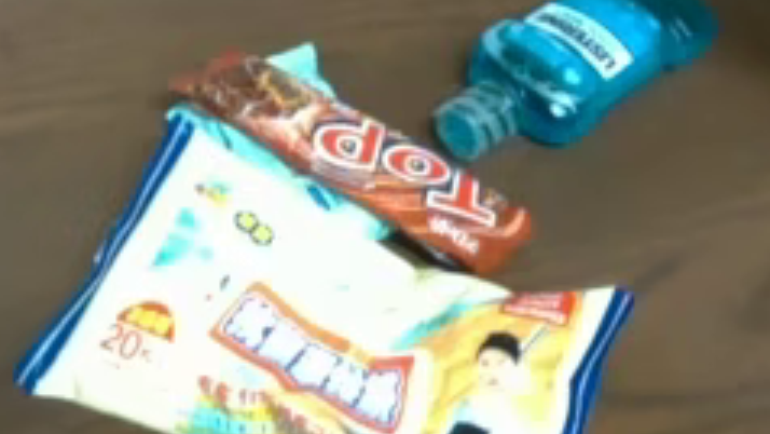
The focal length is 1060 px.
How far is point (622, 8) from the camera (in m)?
0.56
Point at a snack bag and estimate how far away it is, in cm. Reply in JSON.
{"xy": [363, 374], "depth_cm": 42.1}
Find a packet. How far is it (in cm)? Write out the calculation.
Position in the image: (318, 134)
Edge pixels: (207, 68), (516, 251)
Apparent size = sqrt((516 - 207)**2 + (251 - 68)**2) = 359 px
Real size ~ 17.0 cm
Distance from the camera = focal length * real size / apparent size = 1060 * 17.0 / 359 = 50.2 cm
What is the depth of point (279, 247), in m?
0.45
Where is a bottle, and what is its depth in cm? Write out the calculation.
Position in the image: (571, 56)
Edge pixels: (533, 14), (603, 115)
Apparent size = sqrt((603 - 533)**2 + (115 - 14)**2) = 123 px
Real size ~ 6.4 cm
Distance from the camera = focal length * real size / apparent size = 1060 * 6.4 / 123 = 55.2 cm
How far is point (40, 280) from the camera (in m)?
0.48
